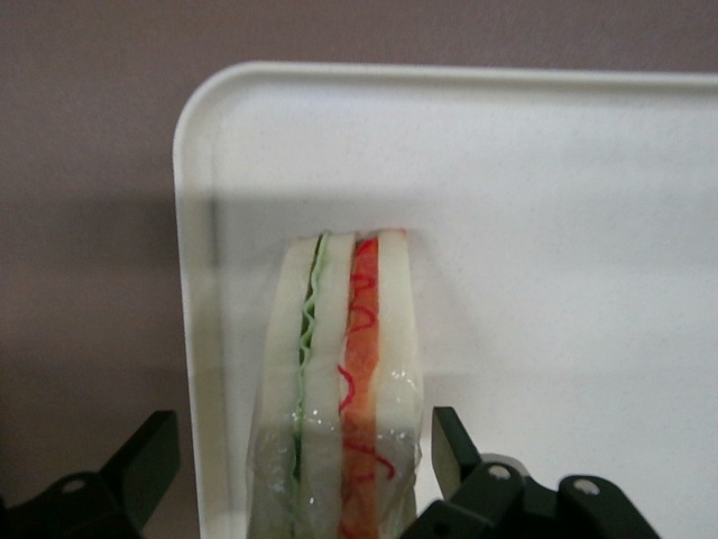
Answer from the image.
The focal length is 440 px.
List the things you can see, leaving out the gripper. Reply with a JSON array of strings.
["sandwich in clear plastic wrap", "white tray", "brownish surface"]
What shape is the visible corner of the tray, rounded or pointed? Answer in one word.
Rounded
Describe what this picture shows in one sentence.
A sandwich in clear plastic wrap, with green and orange-red layers between white bread, lies on a white tray between the black fingers of a gripper.
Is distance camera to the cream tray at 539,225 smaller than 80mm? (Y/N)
N
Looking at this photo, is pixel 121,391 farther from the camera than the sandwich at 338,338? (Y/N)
Y
